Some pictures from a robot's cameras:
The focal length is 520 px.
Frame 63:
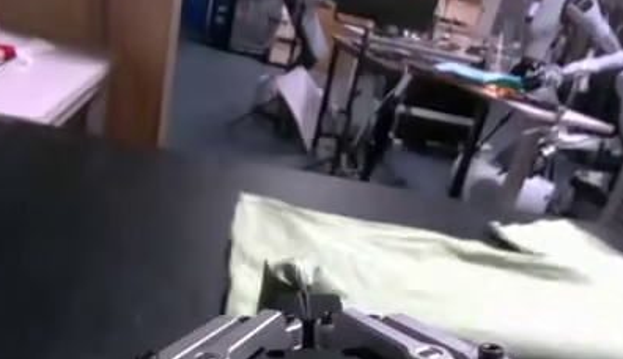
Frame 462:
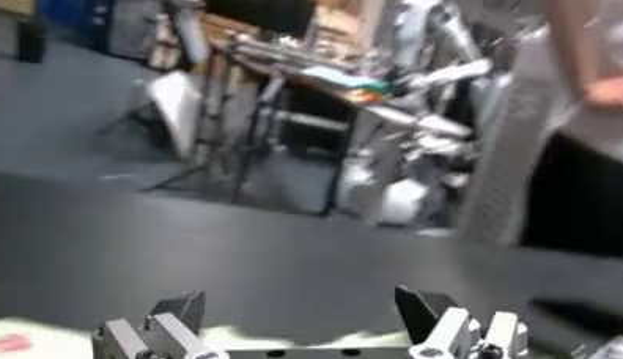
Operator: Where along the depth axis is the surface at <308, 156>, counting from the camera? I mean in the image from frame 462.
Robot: 411.3cm
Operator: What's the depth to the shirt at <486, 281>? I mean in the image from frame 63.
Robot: 52.4cm
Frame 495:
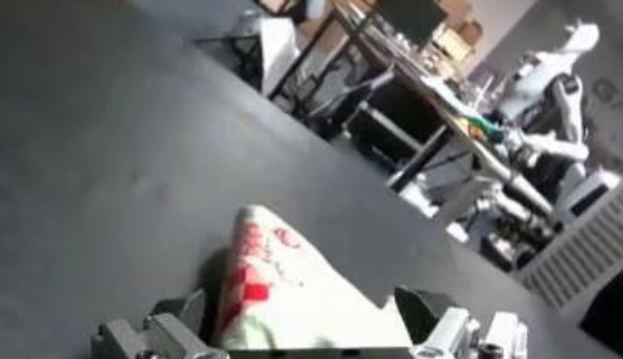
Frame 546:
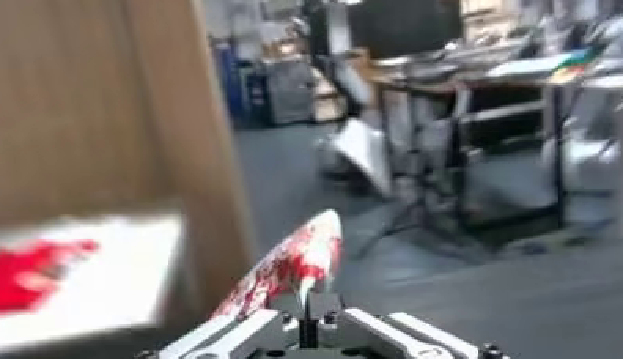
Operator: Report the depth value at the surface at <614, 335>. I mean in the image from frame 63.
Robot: 47.1cm
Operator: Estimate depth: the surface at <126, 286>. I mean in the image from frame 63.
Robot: 38.3cm
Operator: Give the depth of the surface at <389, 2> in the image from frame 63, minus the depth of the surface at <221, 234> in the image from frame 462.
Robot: 170.6cm
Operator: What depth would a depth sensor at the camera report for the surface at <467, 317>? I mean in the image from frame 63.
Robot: 44.8cm
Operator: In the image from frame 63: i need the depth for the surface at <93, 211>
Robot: 47.1cm
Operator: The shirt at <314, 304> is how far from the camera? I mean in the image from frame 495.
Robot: 24.4cm
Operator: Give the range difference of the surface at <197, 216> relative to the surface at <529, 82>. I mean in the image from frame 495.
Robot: -250.4cm
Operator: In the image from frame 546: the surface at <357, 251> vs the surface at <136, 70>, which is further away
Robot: the surface at <357, 251>
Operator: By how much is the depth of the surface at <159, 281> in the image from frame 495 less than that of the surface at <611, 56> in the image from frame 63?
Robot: 233.5cm
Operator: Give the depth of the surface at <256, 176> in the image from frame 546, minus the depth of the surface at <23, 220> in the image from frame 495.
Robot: 416.3cm
